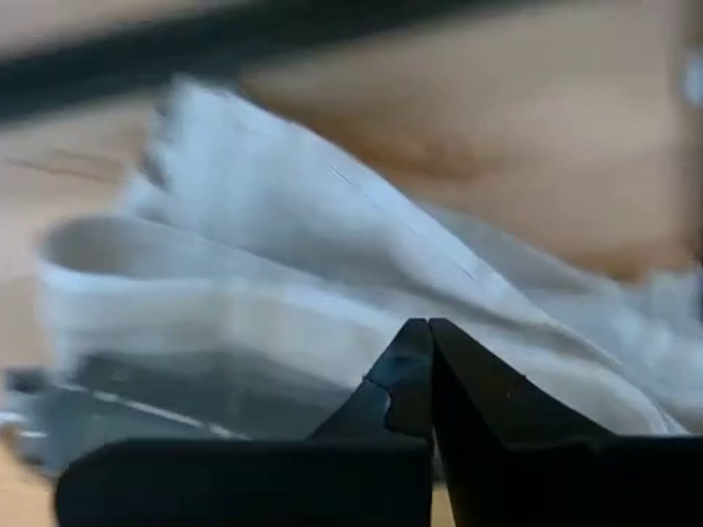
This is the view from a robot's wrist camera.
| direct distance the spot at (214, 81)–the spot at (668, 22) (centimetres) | 14.4 |
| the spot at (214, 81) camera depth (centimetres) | 15.9 |
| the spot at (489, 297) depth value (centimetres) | 16.4 |
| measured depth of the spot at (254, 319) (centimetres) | 16.8 |
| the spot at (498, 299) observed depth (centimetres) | 16.3 |
